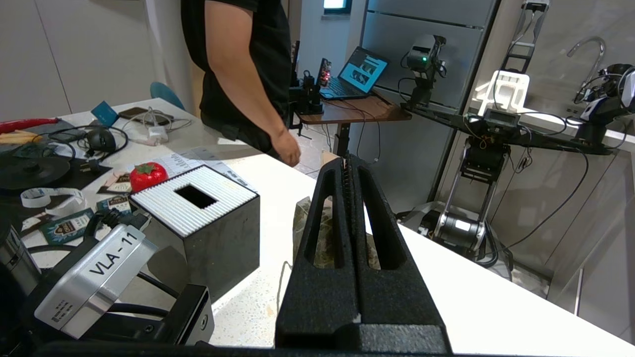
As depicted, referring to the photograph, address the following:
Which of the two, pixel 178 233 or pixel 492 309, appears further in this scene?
pixel 492 309

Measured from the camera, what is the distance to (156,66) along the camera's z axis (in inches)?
86.38

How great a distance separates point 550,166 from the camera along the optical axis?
53.91 inches

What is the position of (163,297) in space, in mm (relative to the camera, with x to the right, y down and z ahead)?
(-244, 187, 502)

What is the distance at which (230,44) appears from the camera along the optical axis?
0.79 meters

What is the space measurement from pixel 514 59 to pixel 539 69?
19.59 inches

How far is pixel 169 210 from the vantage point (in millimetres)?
449

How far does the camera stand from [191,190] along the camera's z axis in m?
0.51

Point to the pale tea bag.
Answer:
(322, 233)

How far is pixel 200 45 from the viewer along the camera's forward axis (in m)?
0.91

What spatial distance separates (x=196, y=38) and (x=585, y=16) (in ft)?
5.72

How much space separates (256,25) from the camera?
3.010 ft

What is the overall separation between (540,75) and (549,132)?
2.016ft

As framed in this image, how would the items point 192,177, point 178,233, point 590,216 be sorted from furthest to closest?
point 590,216, point 192,177, point 178,233

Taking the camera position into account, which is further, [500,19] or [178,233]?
[500,19]

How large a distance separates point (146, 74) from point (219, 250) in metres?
2.14

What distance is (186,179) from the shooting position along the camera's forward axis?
51.8 centimetres

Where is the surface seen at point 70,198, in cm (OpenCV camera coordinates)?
(-53.1, 4.4, 68.4)
